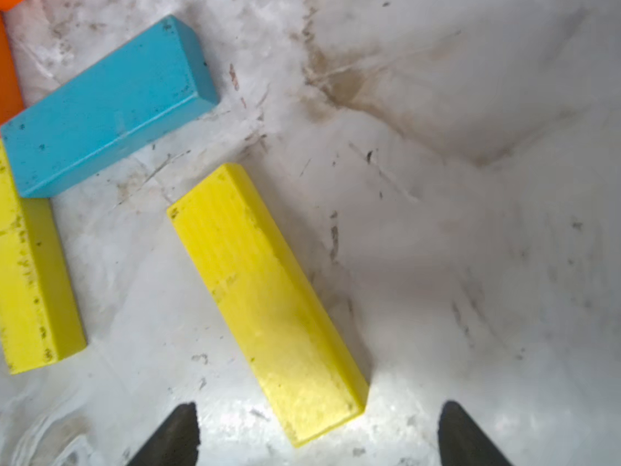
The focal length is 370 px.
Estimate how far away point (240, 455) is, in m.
0.146
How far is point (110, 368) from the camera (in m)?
0.160
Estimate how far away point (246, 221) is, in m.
0.125
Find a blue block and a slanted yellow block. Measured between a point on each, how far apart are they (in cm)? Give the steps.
Blue block: at (147, 88), depth ≈ 13.2 cm
Slanted yellow block: at (301, 362), depth ≈ 12.2 cm
Offset across the image ≈ 10.3 cm
Depth offset = 13.2 - 12.2 = 1.0 cm
Distance = sqrt(offset across the image^2 + depth offset^2) = sqrt(10.3^2 + 1.0^2) = 10.3 cm
